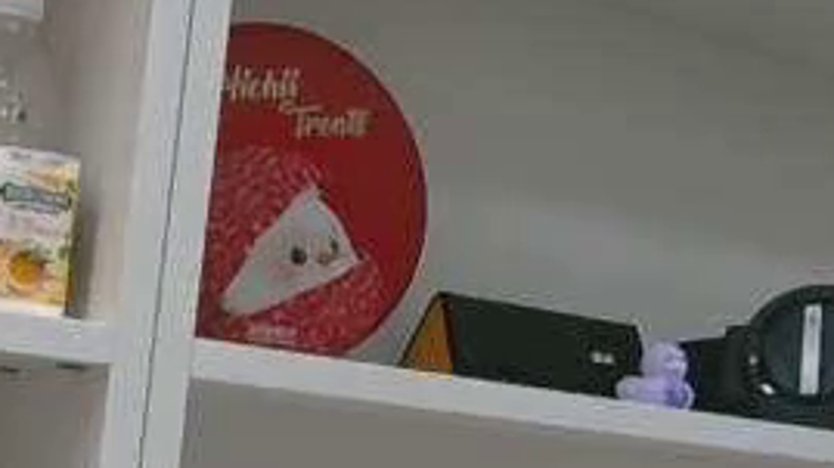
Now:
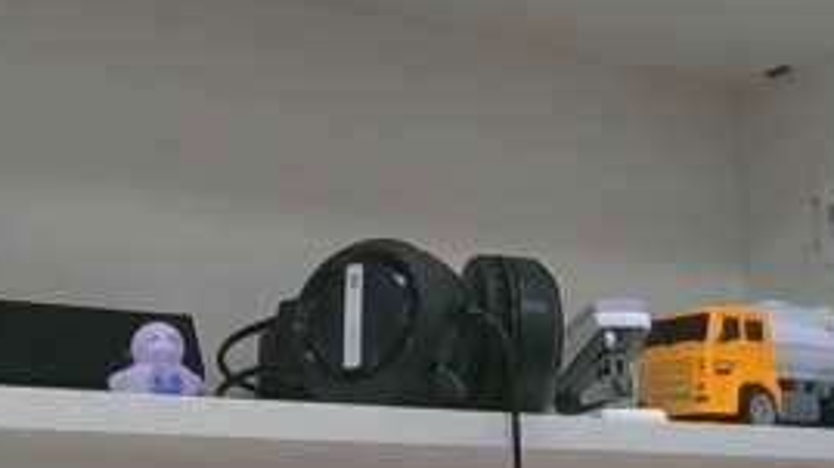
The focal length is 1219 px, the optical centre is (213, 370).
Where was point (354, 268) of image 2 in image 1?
[813, 307]
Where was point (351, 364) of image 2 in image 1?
[807, 391]
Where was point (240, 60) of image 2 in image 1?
[660, 93]
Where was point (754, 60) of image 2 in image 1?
out of view
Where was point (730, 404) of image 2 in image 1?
out of view
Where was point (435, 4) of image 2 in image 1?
[831, 55]
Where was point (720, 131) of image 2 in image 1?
out of view
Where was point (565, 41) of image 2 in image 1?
out of view
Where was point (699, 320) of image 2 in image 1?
out of view
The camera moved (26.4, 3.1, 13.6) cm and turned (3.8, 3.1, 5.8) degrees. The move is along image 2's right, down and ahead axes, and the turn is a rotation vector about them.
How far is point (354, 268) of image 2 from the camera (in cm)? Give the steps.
Match in image 1: (813, 307)
Lens distortion: small
With the camera's turn undone = (813, 307) rotated by (-3.8, -3.1, -5.8) degrees = (727, 333)
Shift in x = 727 - 354 = 373 px
Pixels from centre = 727 - 213 = 514 px
Depth = (focal length * move right - pixels from centre * move ahead) / shift = (1219 * 26.4 - 514 * 13.6) / 373 = (32181.6 - 6990.4) / 373 = 25191.2 / 373 = 67.5 cm
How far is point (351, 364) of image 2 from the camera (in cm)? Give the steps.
Match in image 1: (807, 391)
Lens distortion: small
With the camera's turn undone = (807, 391) rotated by (-3.8, -3.1, -5.8) degrees = (732, 415)
Shift in x = 732 - 351 = 381 px
Pixels from centre = 732 - 213 = 519 px
Depth = (focal length * move right - pixels from centre * move ahead) / shift = (1219 * 26.4 - 519 * 13.6) / 381 = (32181.6 - 7058.4) / 381 = 25123.2 / 381 = 65.9 cm
